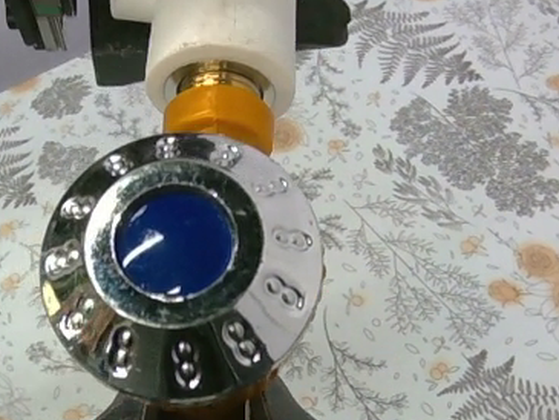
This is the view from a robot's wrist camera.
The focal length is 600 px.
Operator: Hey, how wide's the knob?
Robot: 0.039 meters.
